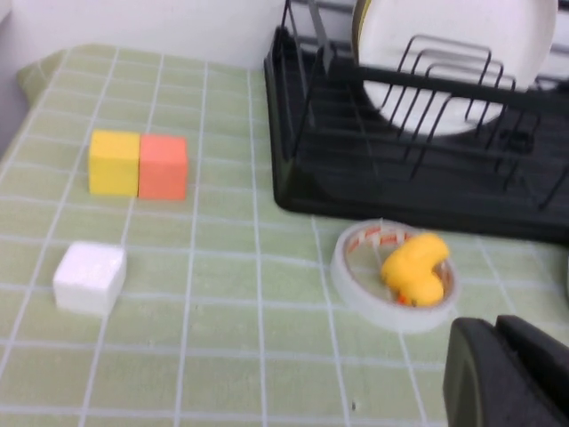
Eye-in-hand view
Prompt: Going by the image alone, is the rack near 494,178 on the right or the left of the white block near 92,270?
A) left
B) right
Response: B

Prompt: If the plate near 457,35 were picked up and set down at the white block near 92,270, which way would it have moved across the image: left or right?
A) right
B) left
Response: B

Prompt: Imagine the robot picked up the rack near 494,178 and placed it at the white block near 92,270. Would it have moved the object closer to the camera or farther from the camera?
A) farther
B) closer
Response: B

Prompt: From this view, does the white block near 92,270 appear narrower than 2 centimeters?
A) Yes
B) No
Response: B

Prompt: Is the plate near 457,35 supposed to come closer to the camera or go farther from the camera to get to the white block near 92,270?
A) closer
B) farther
Response: A

Prompt: To place the rack near 494,178 at the white block near 92,270, would a person move it down or up in the picture?
A) up
B) down
Response: B

Prompt: Moving the white block near 92,270 toward the plate near 457,35: up or down, as seen in the picture?
A) down
B) up
Response: B

